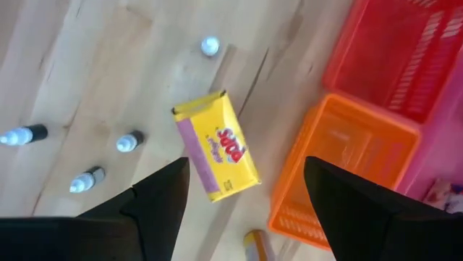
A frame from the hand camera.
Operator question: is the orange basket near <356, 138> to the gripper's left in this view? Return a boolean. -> False
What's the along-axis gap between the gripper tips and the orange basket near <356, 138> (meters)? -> 0.174 m along the approach axis.
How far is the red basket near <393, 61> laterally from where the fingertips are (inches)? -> Around 7.3 in right.
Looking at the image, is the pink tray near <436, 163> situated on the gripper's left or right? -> Right, I think.
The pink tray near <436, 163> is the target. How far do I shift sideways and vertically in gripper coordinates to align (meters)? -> It's 0.257 m right and 0.091 m down.
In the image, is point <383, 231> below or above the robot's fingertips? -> In the image, point <383, 231> is below the robot's fingertips.
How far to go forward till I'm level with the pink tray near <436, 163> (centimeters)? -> About 17.4 cm, forward only.
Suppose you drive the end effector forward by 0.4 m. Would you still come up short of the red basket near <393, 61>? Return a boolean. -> False
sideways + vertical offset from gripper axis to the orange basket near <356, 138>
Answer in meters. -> Go 0.145 m right and 0.056 m down.
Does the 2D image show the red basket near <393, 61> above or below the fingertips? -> In the 2D image, the red basket near <393, 61> is above the fingertips.
